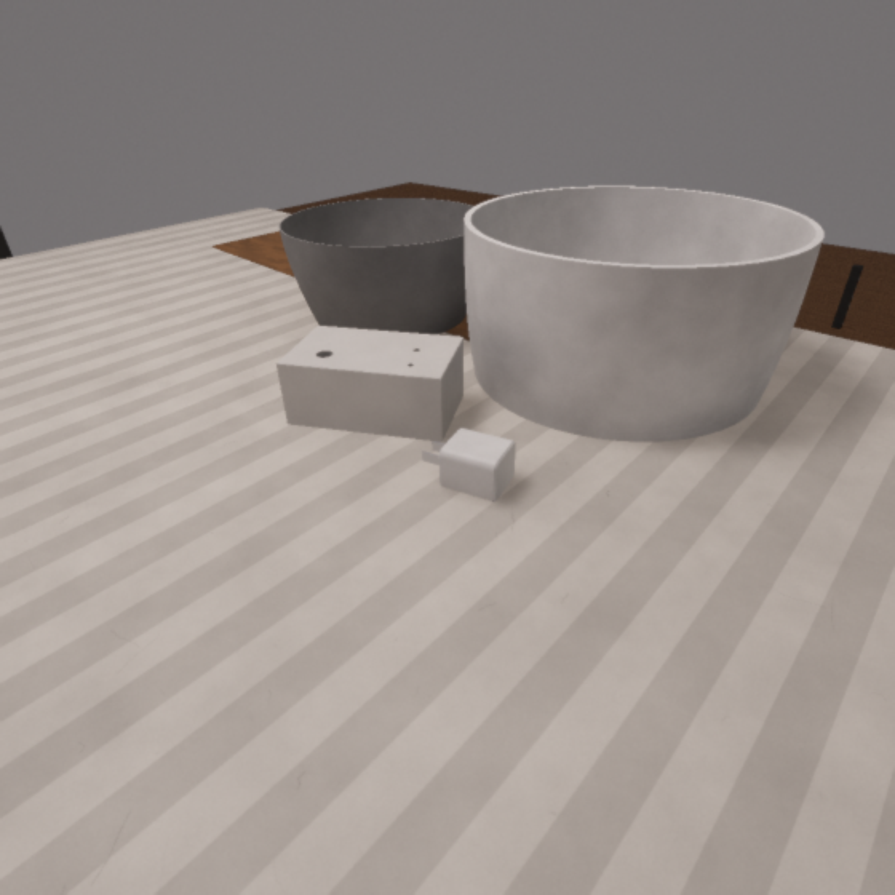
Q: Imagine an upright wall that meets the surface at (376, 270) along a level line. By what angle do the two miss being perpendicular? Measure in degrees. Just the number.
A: 81
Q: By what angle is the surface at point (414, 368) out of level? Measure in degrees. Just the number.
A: 1
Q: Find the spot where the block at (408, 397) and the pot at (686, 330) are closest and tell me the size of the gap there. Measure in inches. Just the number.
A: 0.4
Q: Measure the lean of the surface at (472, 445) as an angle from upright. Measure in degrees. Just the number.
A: 90
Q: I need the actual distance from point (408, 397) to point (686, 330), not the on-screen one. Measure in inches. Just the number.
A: 6.7
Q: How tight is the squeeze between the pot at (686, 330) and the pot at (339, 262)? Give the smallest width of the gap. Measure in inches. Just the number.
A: 0.6
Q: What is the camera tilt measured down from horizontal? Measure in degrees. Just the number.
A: 33
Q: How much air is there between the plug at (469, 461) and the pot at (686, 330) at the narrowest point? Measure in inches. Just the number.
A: 2.3
